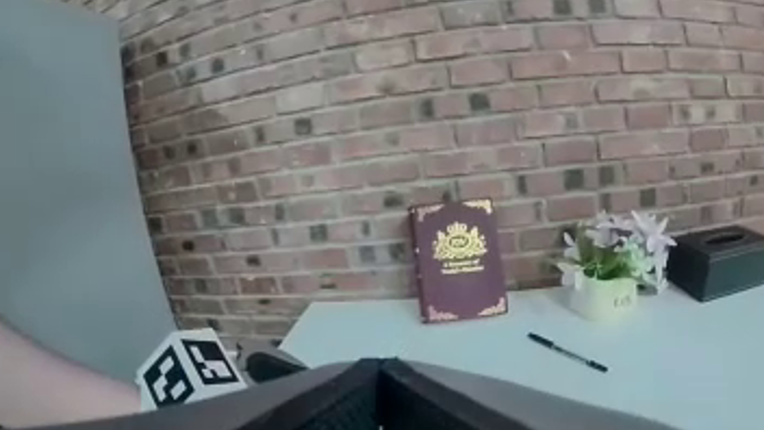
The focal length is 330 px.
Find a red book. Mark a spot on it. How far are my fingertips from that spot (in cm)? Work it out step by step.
Where the fingertips would meet: at (360, 352), depth ≈ 10.7 cm
Red book: at (459, 272), depth ≈ 58.5 cm
Forward = object depth − fingertip depth = 58.5 − 10.7 = 47.8 cm
Right of the fingertips ≈ 15.0 cm
Down from the fingertips ≈ 8.4 cm
Straight-line distance = √(forward² + right² + down²) = √(47.8² + 15.0² + 8.4²) = 50.8 cm
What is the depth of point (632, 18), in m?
0.534
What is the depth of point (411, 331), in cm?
58.7
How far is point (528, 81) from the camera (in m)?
0.596
